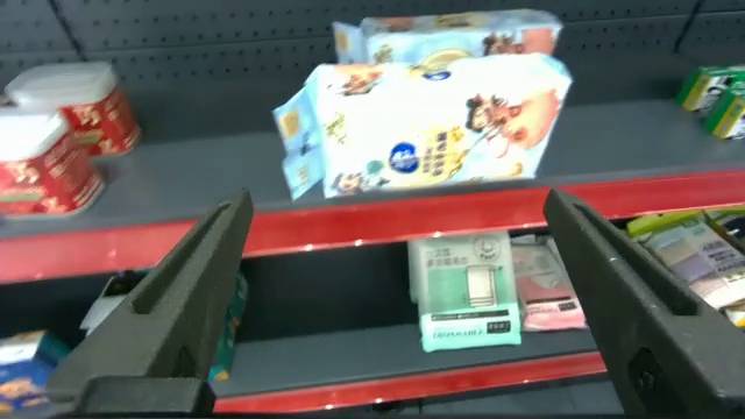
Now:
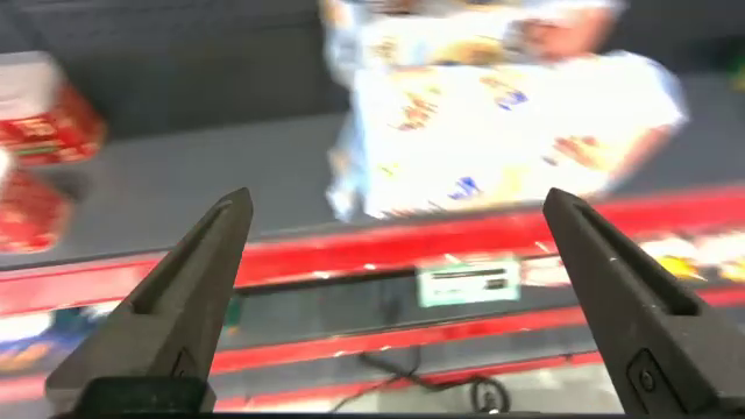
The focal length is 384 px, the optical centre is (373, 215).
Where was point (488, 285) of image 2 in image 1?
[489, 328]
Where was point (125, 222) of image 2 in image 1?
[147, 196]
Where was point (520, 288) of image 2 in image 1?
[521, 332]
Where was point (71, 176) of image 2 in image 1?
[105, 164]
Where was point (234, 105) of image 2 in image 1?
[254, 120]
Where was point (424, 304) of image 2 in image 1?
[426, 348]
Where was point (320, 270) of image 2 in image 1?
[323, 245]
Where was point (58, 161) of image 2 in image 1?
[99, 153]
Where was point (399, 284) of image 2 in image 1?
[399, 330]
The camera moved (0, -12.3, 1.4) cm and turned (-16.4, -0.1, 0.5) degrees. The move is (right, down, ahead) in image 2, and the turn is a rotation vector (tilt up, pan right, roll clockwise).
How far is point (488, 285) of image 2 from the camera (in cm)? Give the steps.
In image 1: (489, 328)
Lens distortion: small
Without the rotation = (489, 328) rotated by (16.4, 0.1, -0.5) degrees = (486, 214)
Disparity in y = 214 - 285 = -71 px
Pixels from centre = 214 - 215 = -1 px
Depth = (focal length * move down - pixels from centre * move ahead) / disparity = (384 * (-12.3) - (-1) * 1.4) / (-71) = (-4723.2 - (-1.4)) / (-71) = -4721.8 / (-71) = 66.5 cm
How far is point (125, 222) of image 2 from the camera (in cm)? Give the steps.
In image 1: (147, 196)
Lens distortion: small
Without the rotation = (147, 196) rotated by (16.4, 0.1, -0.5) degrees = (134, 83)
Disparity in y = 83 - 222 = -139 px
Pixels from centre = 83 - 215 = -132 px
Depth = (focal length * move down - pixels from centre * move ahead) / disparity = (384 * (-12.3) - (-132) * 1.4) / (-139) = (-4723.2 - (-184.8)) / (-139) = -4538.4 / (-139) = 32.7 cm
